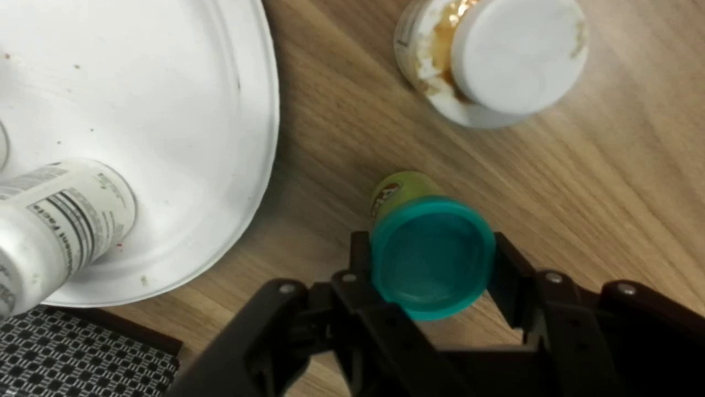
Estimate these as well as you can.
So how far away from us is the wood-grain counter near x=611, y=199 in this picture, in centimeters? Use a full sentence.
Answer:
In this image, the depth of the wood-grain counter near x=611, y=199 is roughly 20.3 cm.
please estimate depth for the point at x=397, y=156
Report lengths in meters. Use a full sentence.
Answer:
Looking through the camera, the point at x=397, y=156 is about 0.195 m away.
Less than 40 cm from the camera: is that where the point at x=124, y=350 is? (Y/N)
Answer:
Y
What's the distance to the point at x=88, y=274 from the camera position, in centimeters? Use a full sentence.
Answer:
The range from the camera to the point at x=88, y=274 is 20.5 cm.
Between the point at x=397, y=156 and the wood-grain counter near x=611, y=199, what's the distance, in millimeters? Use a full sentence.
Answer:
The Euclidean distance from the point at x=397, y=156 to the wood-grain counter near x=611, y=199 measures 110 mm.
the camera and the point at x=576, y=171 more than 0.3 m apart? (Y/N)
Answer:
N
